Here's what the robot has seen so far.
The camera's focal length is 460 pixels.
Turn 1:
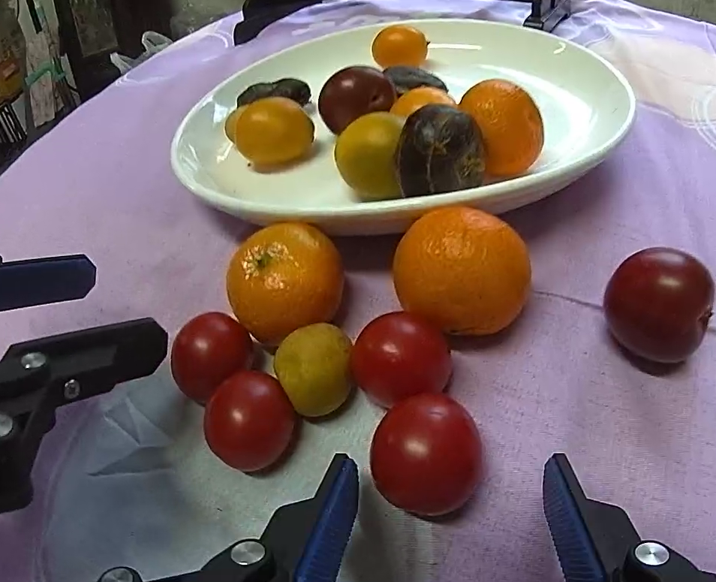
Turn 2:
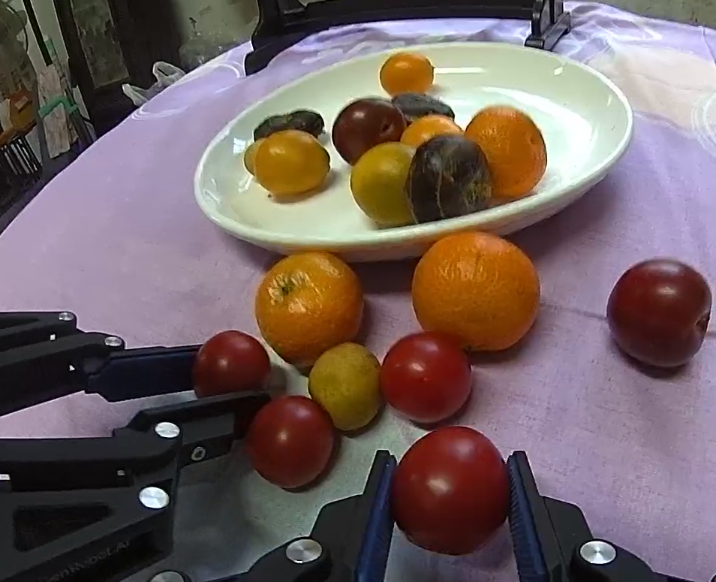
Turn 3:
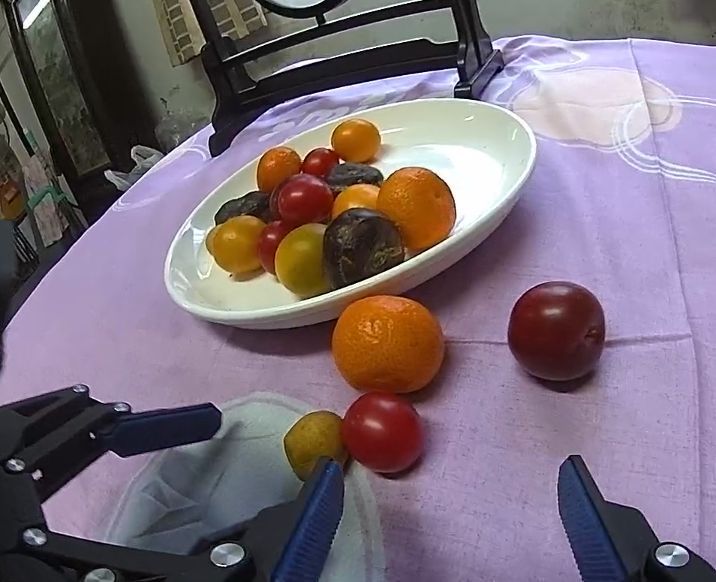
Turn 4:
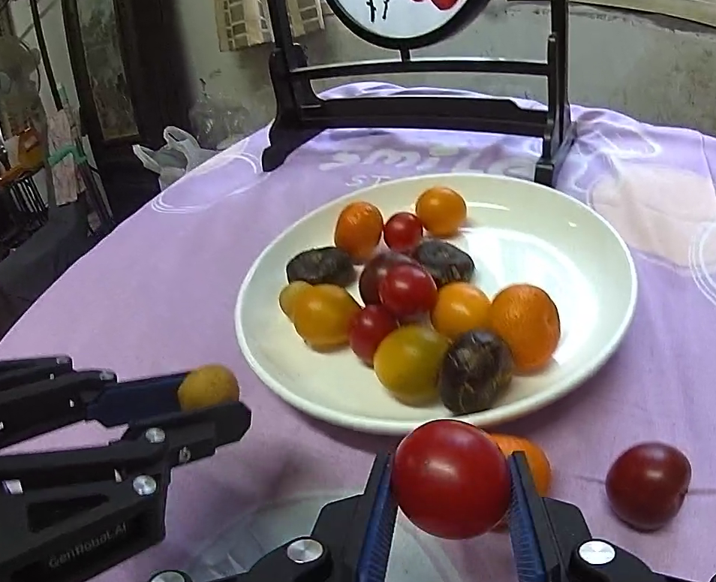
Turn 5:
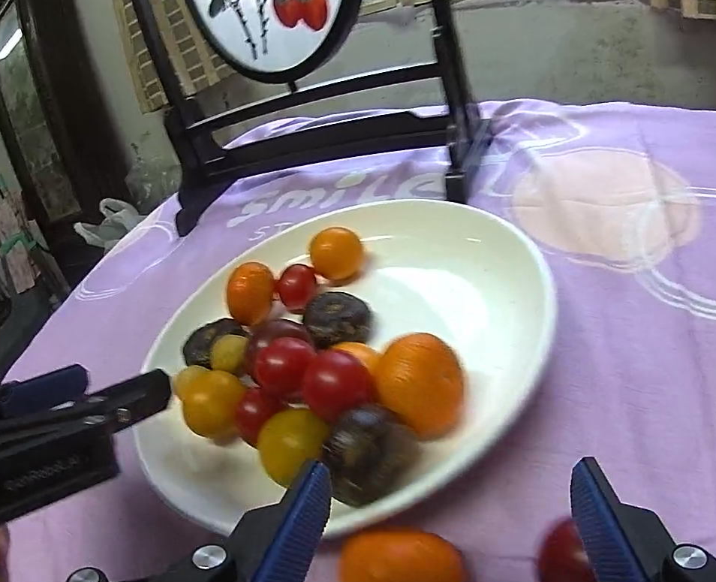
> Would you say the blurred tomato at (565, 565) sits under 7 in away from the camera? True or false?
true
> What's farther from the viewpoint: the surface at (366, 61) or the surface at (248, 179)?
the surface at (366, 61)
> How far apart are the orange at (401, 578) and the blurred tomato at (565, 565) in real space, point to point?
2.2 in
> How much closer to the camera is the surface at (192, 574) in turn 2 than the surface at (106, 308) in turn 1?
3.0 in
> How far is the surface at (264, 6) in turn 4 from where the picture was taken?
41.3 in
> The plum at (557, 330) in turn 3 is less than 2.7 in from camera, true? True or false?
false
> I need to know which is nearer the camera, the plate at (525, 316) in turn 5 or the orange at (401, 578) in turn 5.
the orange
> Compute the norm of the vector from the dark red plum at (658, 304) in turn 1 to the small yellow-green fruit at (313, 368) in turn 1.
4.2 in
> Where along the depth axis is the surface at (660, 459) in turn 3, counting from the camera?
5.0 in
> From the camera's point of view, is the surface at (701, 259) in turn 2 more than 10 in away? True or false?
false
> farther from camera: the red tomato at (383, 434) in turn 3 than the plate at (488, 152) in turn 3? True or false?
false
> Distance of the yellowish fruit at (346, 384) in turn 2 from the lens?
5.8 in
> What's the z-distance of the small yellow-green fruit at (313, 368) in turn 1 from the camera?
5.3 in
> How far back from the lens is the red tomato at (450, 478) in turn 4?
3.8 in
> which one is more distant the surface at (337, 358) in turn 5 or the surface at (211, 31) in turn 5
the surface at (211, 31) in turn 5
